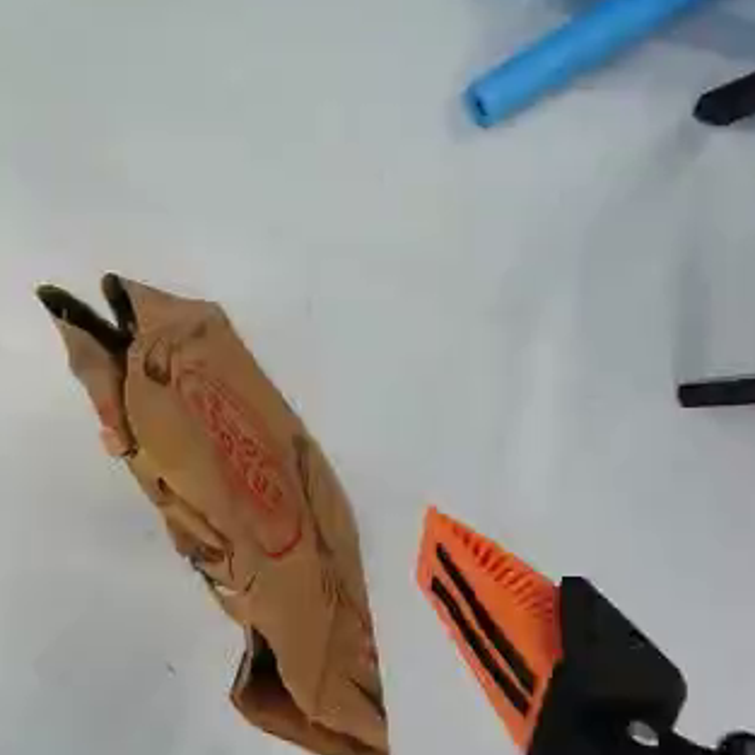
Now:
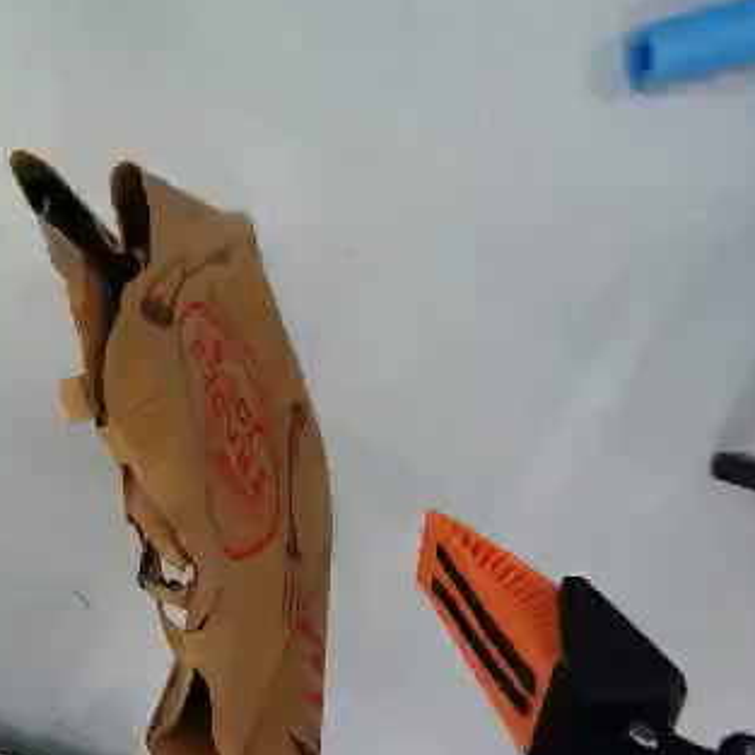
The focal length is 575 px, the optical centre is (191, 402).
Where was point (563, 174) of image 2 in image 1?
[451, 204]
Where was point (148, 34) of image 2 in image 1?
[104, 196]
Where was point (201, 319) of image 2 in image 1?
[195, 381]
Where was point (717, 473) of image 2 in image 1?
[684, 402]
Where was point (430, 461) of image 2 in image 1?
[429, 459]
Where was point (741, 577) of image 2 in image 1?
[754, 489]
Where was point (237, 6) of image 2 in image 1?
[164, 159]
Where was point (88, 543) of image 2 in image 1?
[157, 610]
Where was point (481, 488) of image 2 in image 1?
[482, 470]
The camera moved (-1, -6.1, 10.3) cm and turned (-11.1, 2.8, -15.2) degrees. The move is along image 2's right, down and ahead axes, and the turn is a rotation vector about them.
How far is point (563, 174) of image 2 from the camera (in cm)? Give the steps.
In image 1: (451, 204)
Lens distortion: small
Corrected for the turn = (451, 204) rotated by (11.1, -2.8, 15.2) degrees = (496, 156)
Shift in x = 496 - 563 = -67 px
Pixels from centre = 496 - 191 = 305 px
Depth = (focal length · move right - pixels from centre · move ahead) / shift = (575 · (-1) - 305 · 10.3) / (-67) = (-575 - 3141.5) / (-67) = -3716.5 / (-67) = 55.5 cm
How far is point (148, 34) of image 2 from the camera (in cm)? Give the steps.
In image 1: (104, 196)
Lens distortion: small
Corrected for the turn = (104, 196) rotated by (11.1, -2.8, 15.2) degrees = (144, 36)
Shift in x = 144 - 148 = -4 px, too small to triangulate
Depth by eye ≈ 52.1 cm
